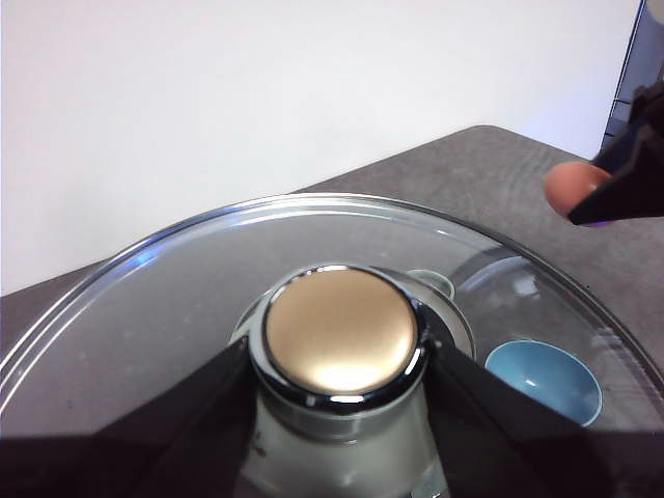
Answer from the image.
farther target (the spot at <416, 135>, the spot at <361, 338>): the spot at <416, 135>
3D dist the knob @ <340, 329> to the spot at <416, 135>: 108.4cm
the spot at <153, 284> to the spot at <216, 440> dist: 12.5cm
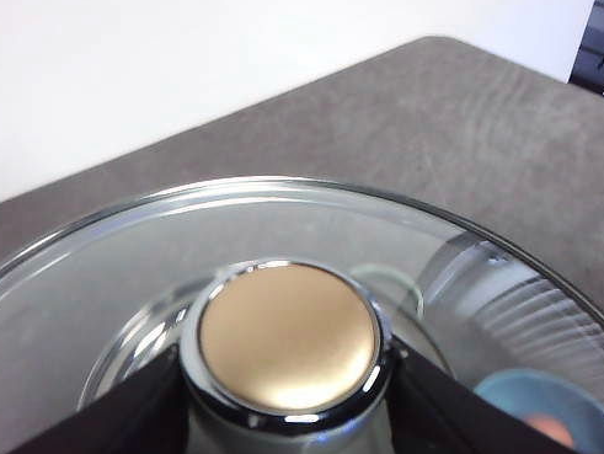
farther target (the spot at <185, 268>, the spot at <361, 156>): the spot at <361, 156>
3D dist the spot at <386, 398> to the spot at <364, 91>: 87.8cm
the spot at <46, 346> to the spot at <119, 53> dist: 61.8cm
